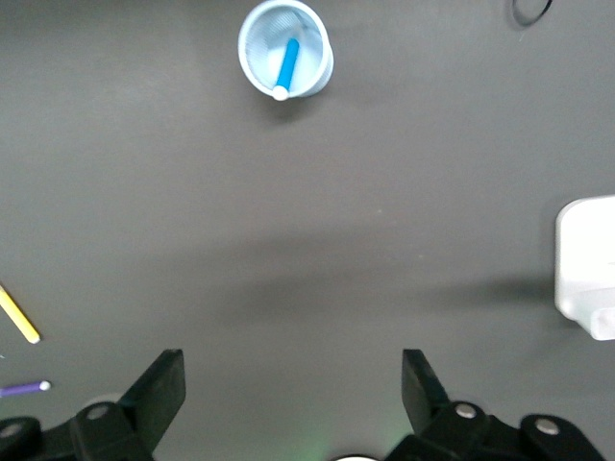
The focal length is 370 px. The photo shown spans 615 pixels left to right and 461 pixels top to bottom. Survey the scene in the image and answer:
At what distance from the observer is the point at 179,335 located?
0.60 m

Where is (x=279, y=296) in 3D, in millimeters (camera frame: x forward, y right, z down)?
(560, -46, 97)

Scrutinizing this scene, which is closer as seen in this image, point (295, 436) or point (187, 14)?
point (187, 14)

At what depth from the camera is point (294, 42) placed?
0.40m

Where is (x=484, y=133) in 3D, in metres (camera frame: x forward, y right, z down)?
(0.456, 0.215, -0.121)

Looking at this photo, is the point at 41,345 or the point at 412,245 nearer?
the point at 412,245

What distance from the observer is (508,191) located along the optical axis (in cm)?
47.3

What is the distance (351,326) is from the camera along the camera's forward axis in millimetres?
561

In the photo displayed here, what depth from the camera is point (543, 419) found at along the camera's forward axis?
0.320 ft

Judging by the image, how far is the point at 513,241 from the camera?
492 mm

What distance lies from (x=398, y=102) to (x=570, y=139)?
21.2 cm

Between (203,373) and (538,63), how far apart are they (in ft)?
2.13

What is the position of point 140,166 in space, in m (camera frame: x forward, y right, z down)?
(0.523, -0.239, -0.092)

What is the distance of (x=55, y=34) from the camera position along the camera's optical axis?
482mm

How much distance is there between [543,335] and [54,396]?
2.737 ft

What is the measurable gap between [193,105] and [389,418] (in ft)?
1.85

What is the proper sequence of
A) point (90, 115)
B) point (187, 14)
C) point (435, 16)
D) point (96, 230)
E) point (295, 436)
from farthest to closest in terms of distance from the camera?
point (295, 436) → point (96, 230) → point (90, 115) → point (187, 14) → point (435, 16)

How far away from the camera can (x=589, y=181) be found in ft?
1.50

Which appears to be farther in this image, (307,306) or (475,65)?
(307,306)

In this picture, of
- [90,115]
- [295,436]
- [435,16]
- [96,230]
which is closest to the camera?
[435,16]

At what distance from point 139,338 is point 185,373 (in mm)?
96

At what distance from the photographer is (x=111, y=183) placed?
53.6 cm

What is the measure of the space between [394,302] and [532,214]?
0.22 m
